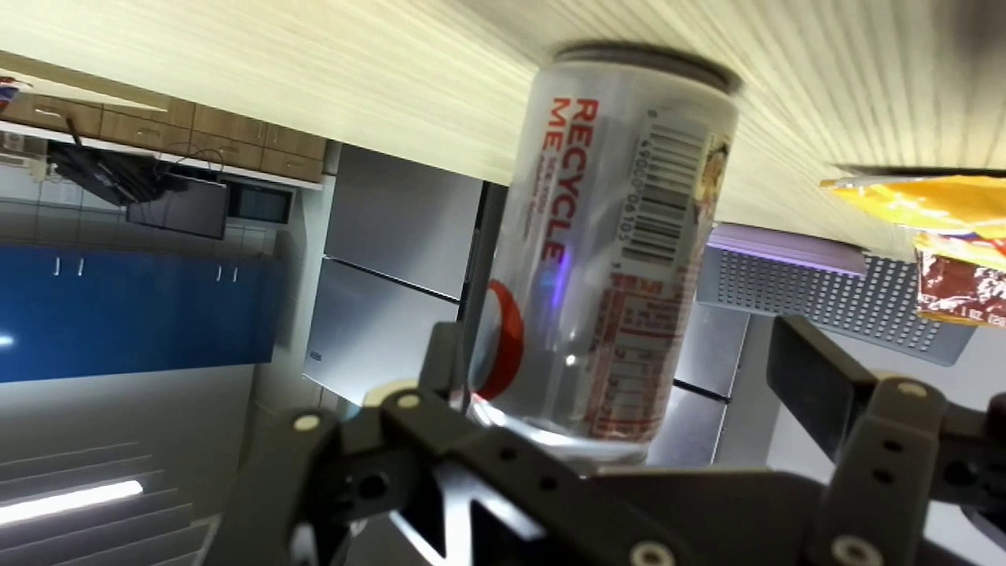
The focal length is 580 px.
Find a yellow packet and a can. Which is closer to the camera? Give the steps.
Yellow packet: at (952, 205), depth ≈ 19.4 cm
Can: at (630, 119), depth ≈ 12.7 cm
Depths: 12.7 < 19.4
Answer: can
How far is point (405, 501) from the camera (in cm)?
11.8
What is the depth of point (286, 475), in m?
0.094
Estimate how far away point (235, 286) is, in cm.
465.3
